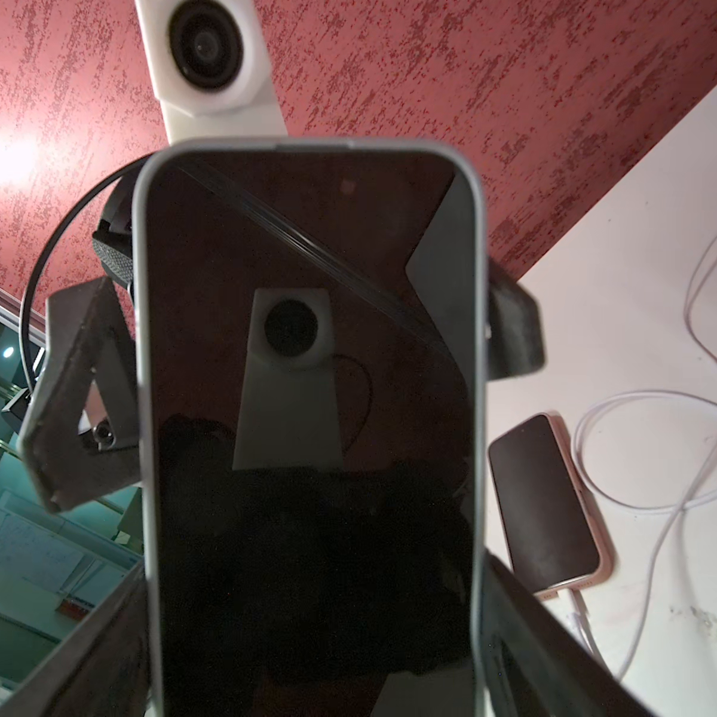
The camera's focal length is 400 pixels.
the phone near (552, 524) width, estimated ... 0.072 meters.
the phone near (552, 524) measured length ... 0.143 meters.
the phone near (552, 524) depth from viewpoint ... 0.325 meters.
